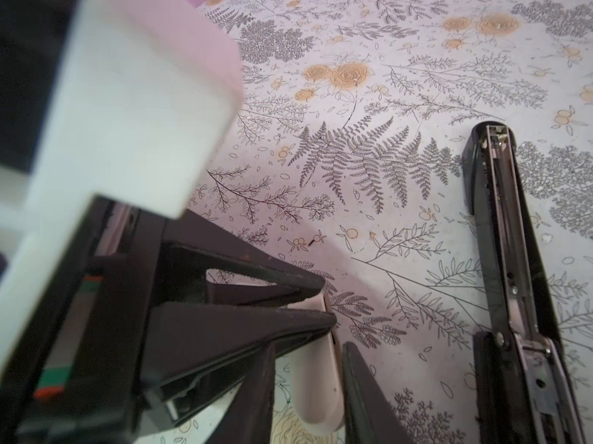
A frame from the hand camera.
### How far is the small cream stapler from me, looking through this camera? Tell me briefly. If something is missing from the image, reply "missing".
That's 118 mm.

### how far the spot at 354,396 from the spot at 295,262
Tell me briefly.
About 124 mm, straight-line.

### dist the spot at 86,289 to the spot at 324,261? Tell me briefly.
They're about 138 mm apart.

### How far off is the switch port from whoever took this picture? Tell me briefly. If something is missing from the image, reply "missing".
missing

